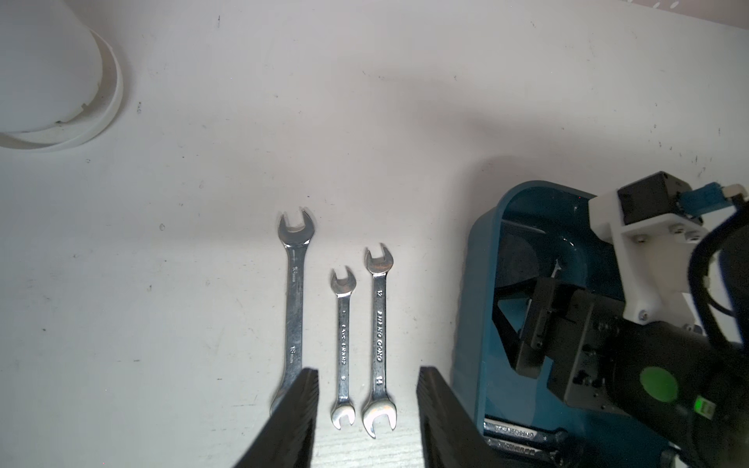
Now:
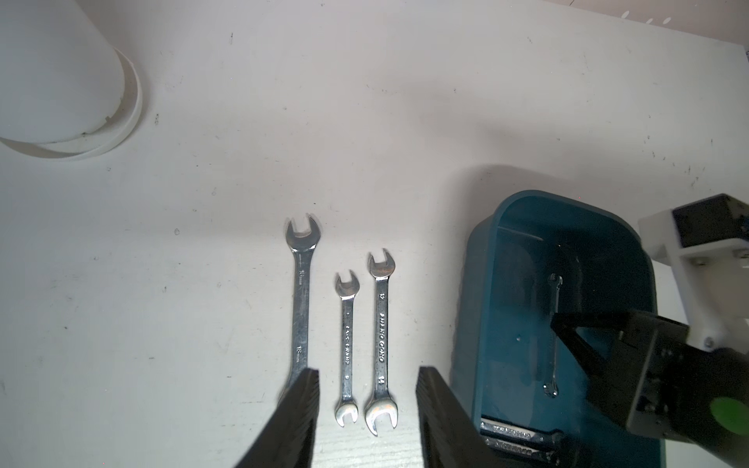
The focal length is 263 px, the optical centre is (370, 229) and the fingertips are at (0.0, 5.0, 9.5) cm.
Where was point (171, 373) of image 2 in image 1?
[157, 375]
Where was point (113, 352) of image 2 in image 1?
[96, 355]
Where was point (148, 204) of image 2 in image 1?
[130, 198]
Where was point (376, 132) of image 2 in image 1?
[373, 123]
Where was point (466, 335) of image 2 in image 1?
[468, 333]
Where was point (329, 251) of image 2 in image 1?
[324, 246]
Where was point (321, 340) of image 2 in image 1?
[316, 340]
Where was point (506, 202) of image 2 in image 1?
[510, 194]
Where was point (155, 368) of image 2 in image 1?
[141, 371]
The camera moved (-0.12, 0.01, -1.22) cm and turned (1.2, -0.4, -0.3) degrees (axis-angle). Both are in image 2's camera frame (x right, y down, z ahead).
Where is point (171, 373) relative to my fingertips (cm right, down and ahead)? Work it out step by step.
Same point in image 1: (157, 375)
Lens distortion: small
Without the rotation = (157, 375) rotated by (-1.2, 0.4, 0.3) degrees = (157, 380)
Shift in x = 157 - 171 = -14 px
Pixels from centre = 157 - 370 = -213 px
Depth = (focal length · move right - pixels from centre · move ahead) / shift = (263 · (-0.12) - (-213) · (-1.22)) / (-14) = (-31.56 - 259.86) / (-14) = -291.42 / (-14) = 20.8 cm
Right of the camera ≈ -15.9 cm
Down from the camera ≈ 10.7 cm
From the fingertips = (right, down, depth) - fingertips = (-15.9, 10.7, 20.8) - (0.0, 5.0, 9.5) = (-15.9, 5.7, 11.3) cm
Between the fingers? no
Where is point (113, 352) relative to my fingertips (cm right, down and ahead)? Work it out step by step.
Same point in image 1: (96, 355)
Lens distortion: small
Without the rotation = (96, 355) rotated by (-1.2, 0.4, 0.3) degrees = (96, 359)
Shift in x = 96 - 113 = -17 px
Pixels from centre = 96 - 370 = -274 px
Depth = (focal length · move right - pixels from centre · move ahead) / shift = (263 · (-0.12) - (-274) · (-1.22)) / (-17) = (-31.56 - 334.28) / (-17) = -365.84 / (-17) = 21.5 cm
Right of the camera ≈ -21.2 cm
Down from the camera ≈ 9.5 cm
From the fingertips = (right, down, depth) - fingertips = (-21.2, 9.5, 21.5) - (0.0, 5.0, 9.5) = (-21.2, 4.5, 12.0) cm
Between the fingers? no
